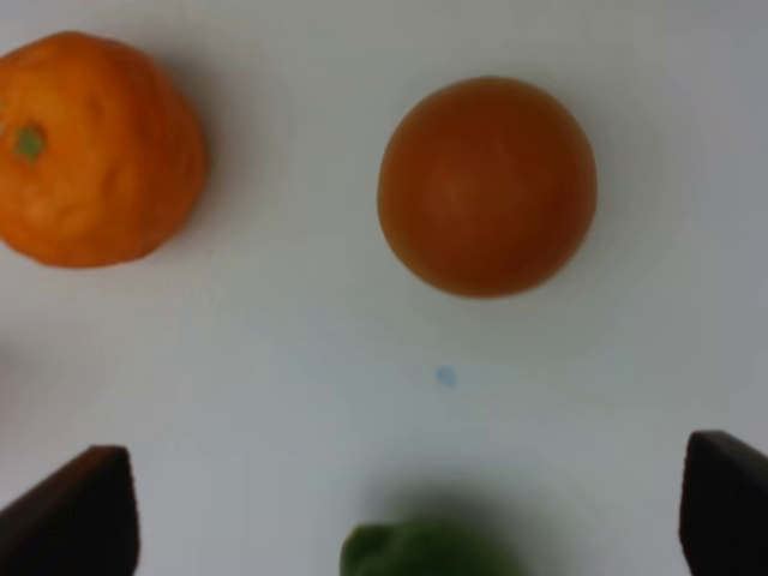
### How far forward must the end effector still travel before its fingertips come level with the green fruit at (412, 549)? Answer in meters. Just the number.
0.075

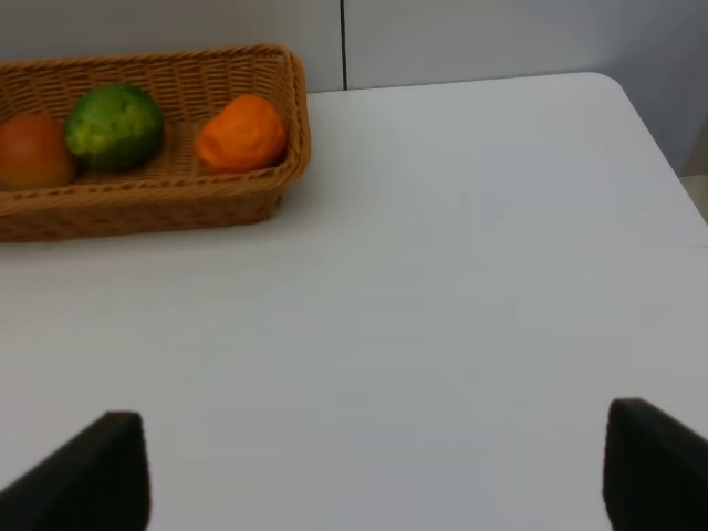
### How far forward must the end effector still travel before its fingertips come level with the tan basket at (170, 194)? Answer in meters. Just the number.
0.372

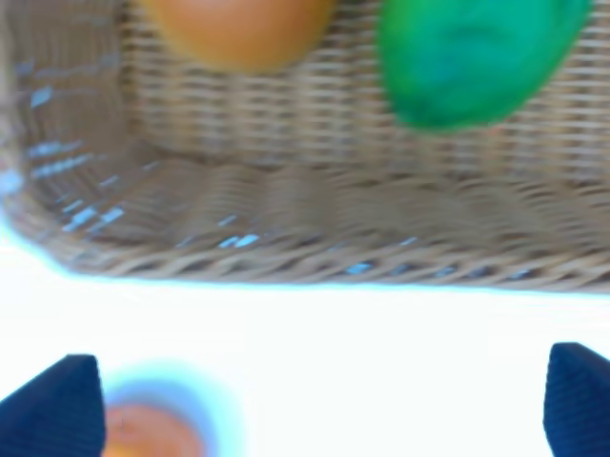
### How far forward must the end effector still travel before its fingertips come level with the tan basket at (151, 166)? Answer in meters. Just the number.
0.104

